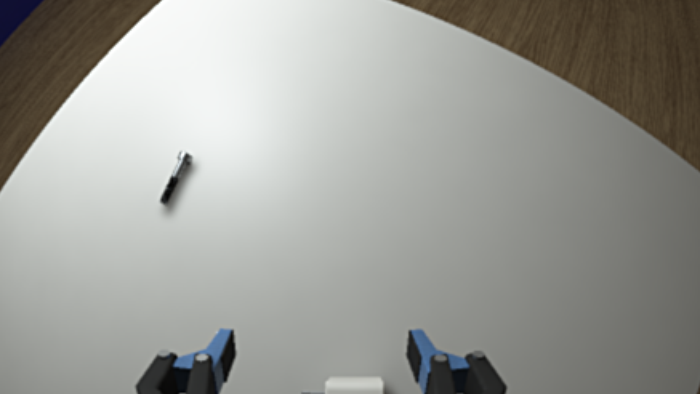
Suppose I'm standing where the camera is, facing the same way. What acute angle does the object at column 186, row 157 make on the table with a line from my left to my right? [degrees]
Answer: 72
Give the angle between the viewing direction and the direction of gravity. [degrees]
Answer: 21
